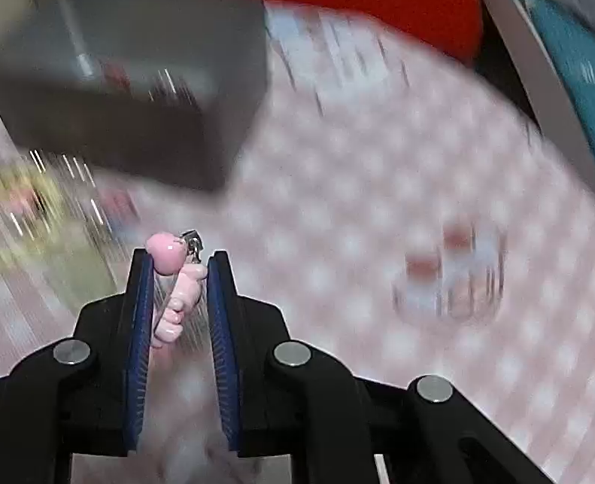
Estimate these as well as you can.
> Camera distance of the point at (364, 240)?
The camera sees the point at (364, 240) at a depth of 0.227 meters.
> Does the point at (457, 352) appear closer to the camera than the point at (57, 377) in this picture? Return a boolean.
False
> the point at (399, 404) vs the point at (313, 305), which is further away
Depth comparison of the point at (399, 404) and the point at (313, 305): the farther is the point at (313, 305).
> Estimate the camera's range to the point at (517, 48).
The point at (517, 48) lies at roughly 1.027 meters from the camera.
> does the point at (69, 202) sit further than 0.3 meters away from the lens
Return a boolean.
False
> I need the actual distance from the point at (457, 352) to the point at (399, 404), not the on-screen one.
A string stretched from the point at (457, 352) to the point at (399, 404) would measure 0.133 meters.
